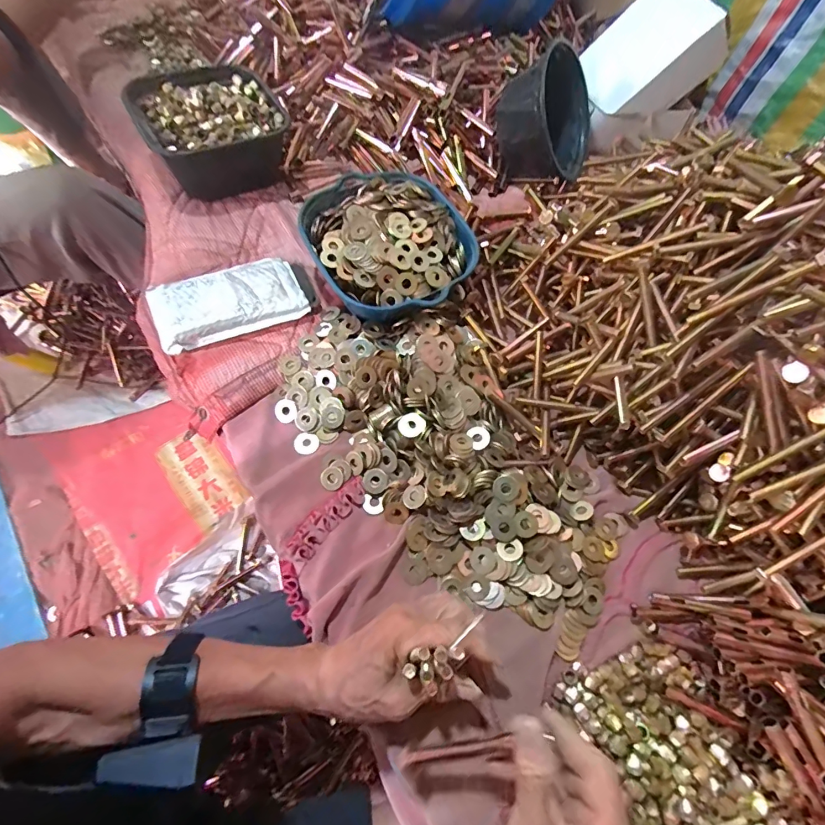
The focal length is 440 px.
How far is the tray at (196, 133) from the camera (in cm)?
57.9
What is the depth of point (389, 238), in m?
0.499
